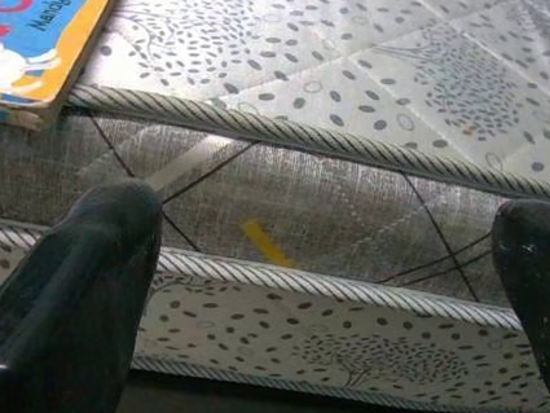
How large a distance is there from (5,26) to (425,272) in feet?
0.732

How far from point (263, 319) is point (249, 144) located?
10.6 centimetres

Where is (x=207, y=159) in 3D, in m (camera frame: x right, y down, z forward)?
(-0.030, -0.021, 0.234)

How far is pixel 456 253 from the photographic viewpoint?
253 mm

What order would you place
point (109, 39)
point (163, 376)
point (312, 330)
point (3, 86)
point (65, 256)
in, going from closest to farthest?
1. point (65, 256)
2. point (3, 86)
3. point (109, 39)
4. point (312, 330)
5. point (163, 376)

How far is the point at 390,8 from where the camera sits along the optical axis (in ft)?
1.099

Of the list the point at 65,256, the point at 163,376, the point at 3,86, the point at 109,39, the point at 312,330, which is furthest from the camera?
the point at 163,376

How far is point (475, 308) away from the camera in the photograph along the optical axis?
27.0 centimetres

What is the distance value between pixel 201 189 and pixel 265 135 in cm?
3.8

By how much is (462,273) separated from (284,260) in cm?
8.9

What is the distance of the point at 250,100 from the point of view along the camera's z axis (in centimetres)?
24.8

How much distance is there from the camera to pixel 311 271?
0.259m

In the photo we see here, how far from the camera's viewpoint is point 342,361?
0.328 meters

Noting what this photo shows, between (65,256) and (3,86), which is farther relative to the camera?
(3,86)

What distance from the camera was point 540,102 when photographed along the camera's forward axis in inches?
11.87

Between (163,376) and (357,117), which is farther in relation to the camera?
(163,376)

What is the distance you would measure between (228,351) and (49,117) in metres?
0.184

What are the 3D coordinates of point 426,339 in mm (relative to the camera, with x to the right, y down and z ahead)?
(86, 76, 297)

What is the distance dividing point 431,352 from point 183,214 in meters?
0.171

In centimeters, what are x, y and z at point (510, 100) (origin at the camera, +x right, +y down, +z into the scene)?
(13.7, -6.2, 29.6)

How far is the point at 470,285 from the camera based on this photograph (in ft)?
0.859

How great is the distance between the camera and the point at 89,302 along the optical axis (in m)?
0.068

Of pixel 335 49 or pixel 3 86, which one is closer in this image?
pixel 3 86
